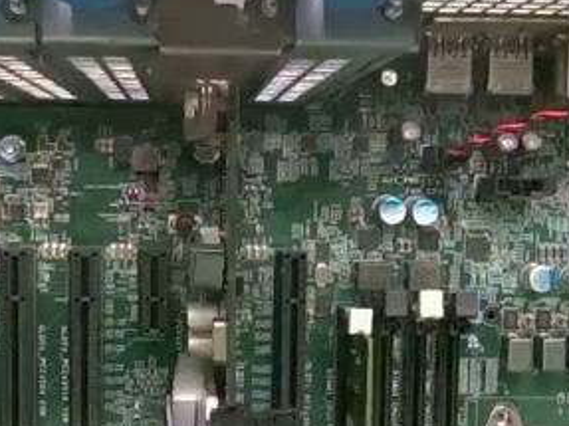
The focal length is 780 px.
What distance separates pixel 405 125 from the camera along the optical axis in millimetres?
228

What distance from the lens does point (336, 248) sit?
24.0 cm

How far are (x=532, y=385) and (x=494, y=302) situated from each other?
0.029 m

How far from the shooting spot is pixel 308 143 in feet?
0.782

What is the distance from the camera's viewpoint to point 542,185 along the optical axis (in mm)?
234

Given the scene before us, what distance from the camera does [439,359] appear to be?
24.2cm

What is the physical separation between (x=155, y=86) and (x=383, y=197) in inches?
3.27

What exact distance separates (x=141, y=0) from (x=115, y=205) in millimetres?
116

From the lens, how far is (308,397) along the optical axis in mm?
241

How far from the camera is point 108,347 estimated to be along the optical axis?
0.765 ft

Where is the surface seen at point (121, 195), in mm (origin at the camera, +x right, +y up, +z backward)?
(-49, 5, -232)

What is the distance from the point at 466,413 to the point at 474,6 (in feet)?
0.407

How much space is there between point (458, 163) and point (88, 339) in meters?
0.121

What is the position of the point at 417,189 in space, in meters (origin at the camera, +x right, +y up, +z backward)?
(0.040, 0.007, -0.243)

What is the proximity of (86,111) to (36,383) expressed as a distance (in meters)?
0.084

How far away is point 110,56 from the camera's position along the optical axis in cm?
14.0

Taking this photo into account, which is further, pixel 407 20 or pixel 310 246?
pixel 310 246

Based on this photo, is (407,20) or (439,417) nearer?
(407,20)

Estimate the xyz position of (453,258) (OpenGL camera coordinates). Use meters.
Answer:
(0.051, -0.014, -0.245)

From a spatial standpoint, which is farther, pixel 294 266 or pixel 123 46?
pixel 294 266

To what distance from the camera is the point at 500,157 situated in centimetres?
24.3
